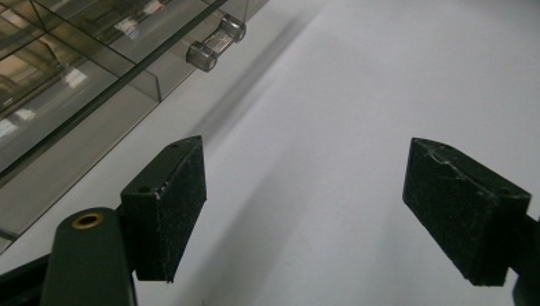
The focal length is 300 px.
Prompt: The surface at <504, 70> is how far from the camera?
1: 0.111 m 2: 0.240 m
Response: 2

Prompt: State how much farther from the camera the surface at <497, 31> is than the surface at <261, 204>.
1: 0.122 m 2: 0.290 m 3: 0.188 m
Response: 1

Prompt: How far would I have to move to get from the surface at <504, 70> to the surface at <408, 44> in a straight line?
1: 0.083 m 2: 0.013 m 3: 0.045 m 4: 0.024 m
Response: 1

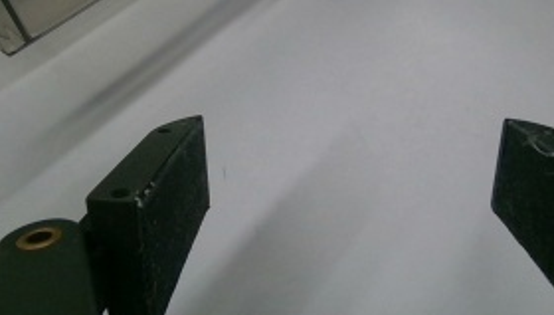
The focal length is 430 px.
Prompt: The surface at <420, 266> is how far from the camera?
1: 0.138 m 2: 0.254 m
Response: 1

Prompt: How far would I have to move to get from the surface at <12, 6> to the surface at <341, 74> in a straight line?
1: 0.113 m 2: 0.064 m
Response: 1

